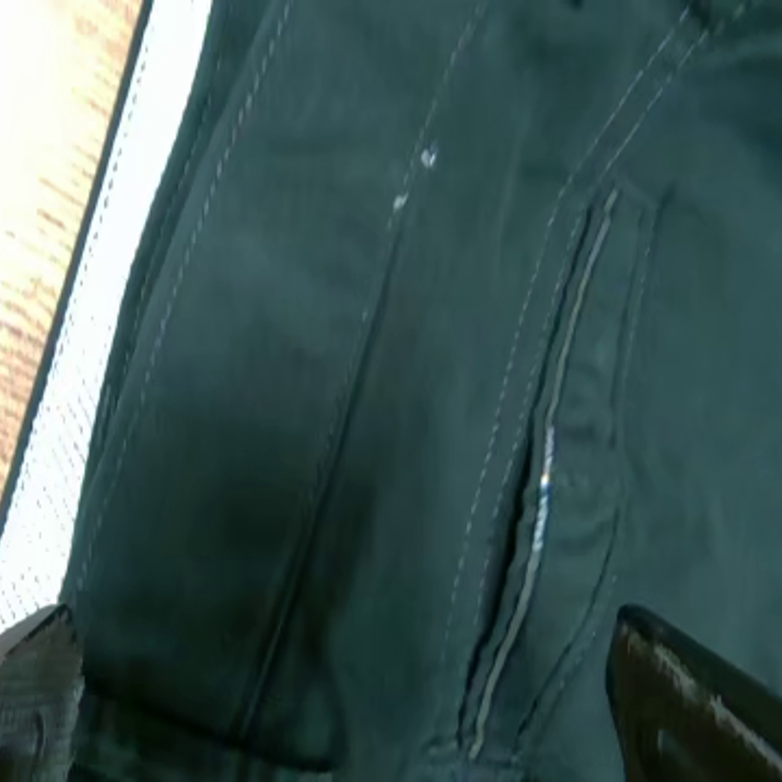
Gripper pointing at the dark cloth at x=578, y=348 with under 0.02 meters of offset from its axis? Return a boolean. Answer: false
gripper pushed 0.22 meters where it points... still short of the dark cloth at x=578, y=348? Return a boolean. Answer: false
